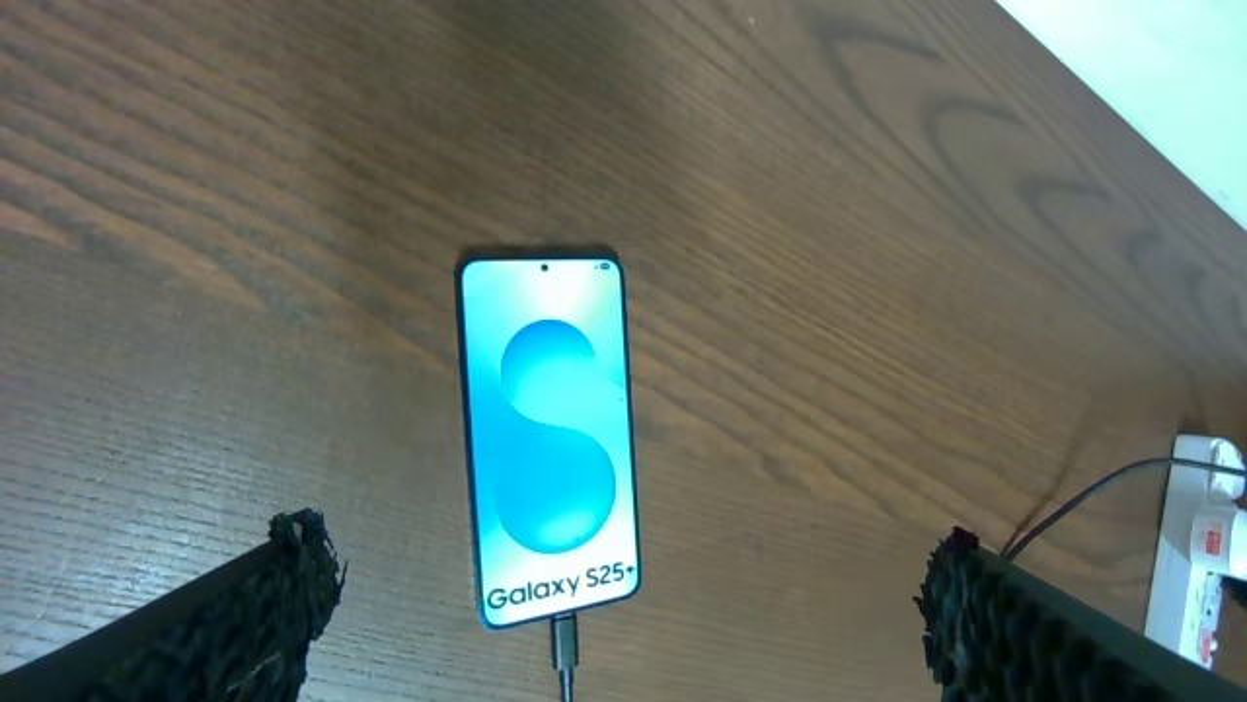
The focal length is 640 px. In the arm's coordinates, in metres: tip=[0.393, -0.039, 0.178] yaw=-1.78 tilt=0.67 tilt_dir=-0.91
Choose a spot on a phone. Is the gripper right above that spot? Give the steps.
Phone: at (542, 314)
Where the gripper would land: (420, 448)
Offset right in the picture ≈ 0.048 m
Offset up in the picture ≈ 0.056 m
Picture right, in the arm's axes = (cos(yaw), sin(yaw)) = (cos(-1.78), sin(-1.78)) = (-0.208, -0.978)
Picture up, in the arm's axes = (-sin(yaw), cos(yaw)) = (0.978, -0.208)
Move = offset right * picture right + offset up * picture up = 0.048 * (-0.208, -0.978) + 0.056 * (0.978, -0.208) = (0.045, -0.059) m
Target = tip + move = (0.393, -0.039) + (0.045, -0.059) = (0.438, -0.098) m
Distance to move = sqrt(0.045^2 + (-0.059)^2) = 0.074 m
Lined up (within 0.02 m)? 0.074 >= 0.02, so no
